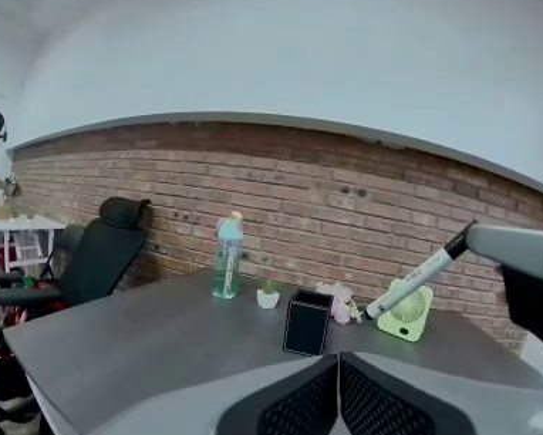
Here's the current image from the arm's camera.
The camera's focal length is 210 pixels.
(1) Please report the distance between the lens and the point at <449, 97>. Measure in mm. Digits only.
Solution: 633
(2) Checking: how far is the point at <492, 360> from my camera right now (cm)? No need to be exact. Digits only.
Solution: 29
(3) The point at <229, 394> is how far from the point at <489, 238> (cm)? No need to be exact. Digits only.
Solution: 18
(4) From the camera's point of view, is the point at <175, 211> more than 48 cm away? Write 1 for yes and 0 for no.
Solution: 1
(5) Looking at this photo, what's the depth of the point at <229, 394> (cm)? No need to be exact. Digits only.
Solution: 7
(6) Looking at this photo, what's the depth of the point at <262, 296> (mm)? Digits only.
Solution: 658
